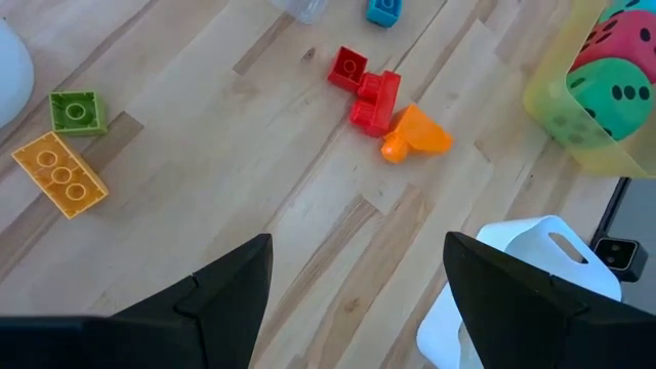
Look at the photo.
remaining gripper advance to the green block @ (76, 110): 18 centimeters
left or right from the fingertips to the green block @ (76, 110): left
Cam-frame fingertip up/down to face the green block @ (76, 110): up
